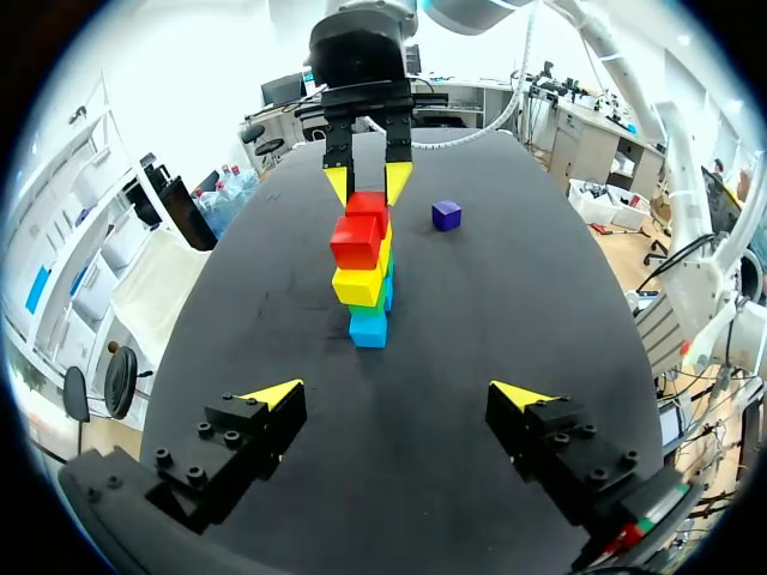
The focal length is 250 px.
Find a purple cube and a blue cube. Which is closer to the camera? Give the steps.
Purple cube: at (446, 212), depth ≈ 32.3 cm
Blue cube: at (366, 328), depth ≈ 23.0 cm
Compare the depths: 23.0 < 32.3
Closer to the camera: blue cube
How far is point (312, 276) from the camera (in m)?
0.320
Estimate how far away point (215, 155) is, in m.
1.744
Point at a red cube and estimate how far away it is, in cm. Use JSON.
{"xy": [355, 242], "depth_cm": 17.3}
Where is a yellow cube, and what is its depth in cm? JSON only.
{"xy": [357, 286], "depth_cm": 18.8}
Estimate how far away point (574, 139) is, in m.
1.243
